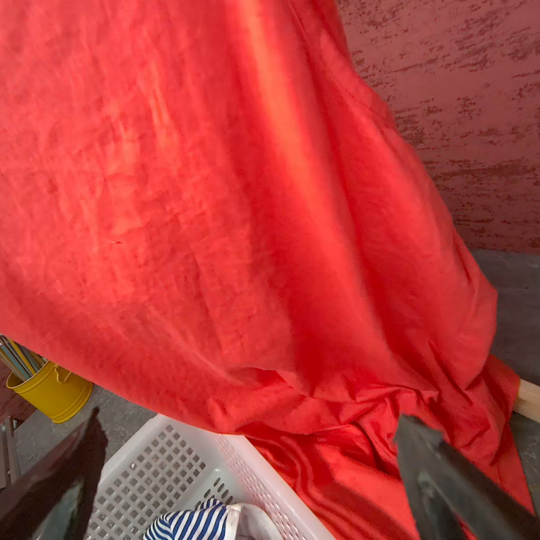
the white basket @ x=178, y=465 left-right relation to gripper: Left
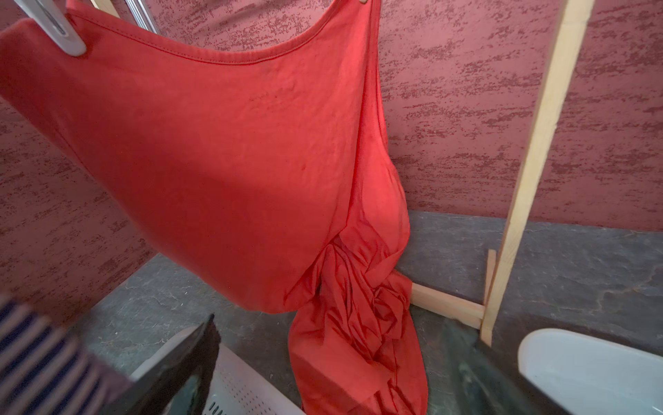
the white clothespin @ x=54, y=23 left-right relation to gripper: Left
